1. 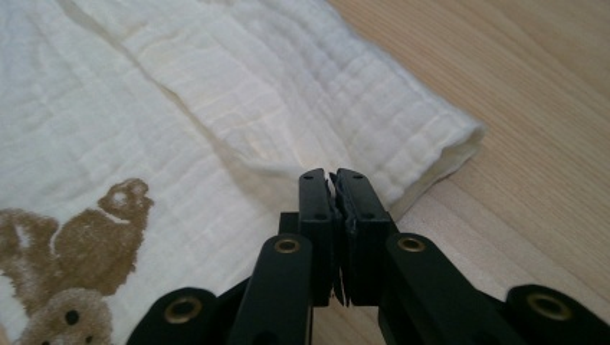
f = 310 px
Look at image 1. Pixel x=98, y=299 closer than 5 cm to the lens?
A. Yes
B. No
B. No

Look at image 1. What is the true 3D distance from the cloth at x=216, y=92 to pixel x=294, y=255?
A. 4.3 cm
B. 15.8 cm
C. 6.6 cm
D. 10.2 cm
D. 10.2 cm

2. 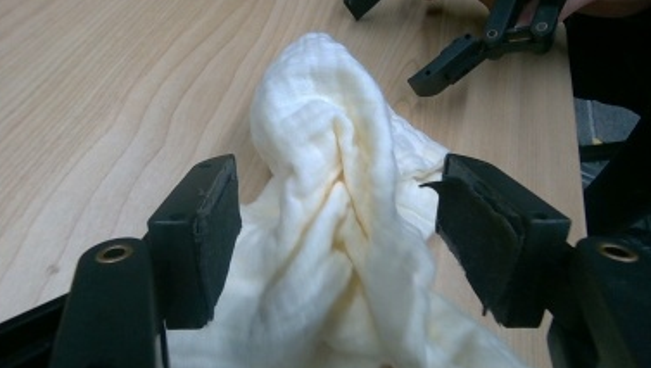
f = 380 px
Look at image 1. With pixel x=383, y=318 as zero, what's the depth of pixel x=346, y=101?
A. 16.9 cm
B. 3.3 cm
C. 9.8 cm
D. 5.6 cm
D. 5.6 cm

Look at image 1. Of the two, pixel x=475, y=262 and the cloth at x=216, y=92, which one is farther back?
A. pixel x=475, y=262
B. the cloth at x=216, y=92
B. the cloth at x=216, y=92

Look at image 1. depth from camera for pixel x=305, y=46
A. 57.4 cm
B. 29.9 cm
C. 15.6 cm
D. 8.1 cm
C. 15.6 cm

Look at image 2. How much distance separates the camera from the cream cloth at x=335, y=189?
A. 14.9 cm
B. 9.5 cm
A. 14.9 cm

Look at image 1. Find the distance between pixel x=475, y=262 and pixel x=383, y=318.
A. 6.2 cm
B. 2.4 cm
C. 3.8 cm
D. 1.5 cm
A. 6.2 cm

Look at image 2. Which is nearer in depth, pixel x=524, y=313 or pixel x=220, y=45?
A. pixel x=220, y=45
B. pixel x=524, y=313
B. pixel x=524, y=313

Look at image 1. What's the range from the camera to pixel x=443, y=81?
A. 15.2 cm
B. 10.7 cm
A. 15.2 cm

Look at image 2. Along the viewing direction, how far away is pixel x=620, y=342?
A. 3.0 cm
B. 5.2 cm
B. 5.2 cm

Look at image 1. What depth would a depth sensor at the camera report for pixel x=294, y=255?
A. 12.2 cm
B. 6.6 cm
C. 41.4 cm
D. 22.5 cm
B. 6.6 cm

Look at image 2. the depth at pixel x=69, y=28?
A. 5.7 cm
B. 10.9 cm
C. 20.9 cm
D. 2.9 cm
C. 20.9 cm

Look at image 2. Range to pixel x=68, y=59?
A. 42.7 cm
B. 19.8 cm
B. 19.8 cm

